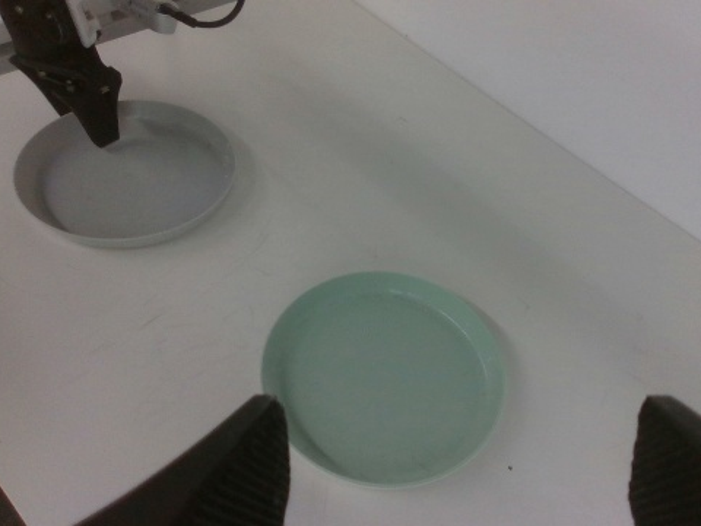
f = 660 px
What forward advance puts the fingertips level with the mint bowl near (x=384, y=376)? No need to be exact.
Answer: 36 cm
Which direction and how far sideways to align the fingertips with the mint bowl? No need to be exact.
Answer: 4 cm left
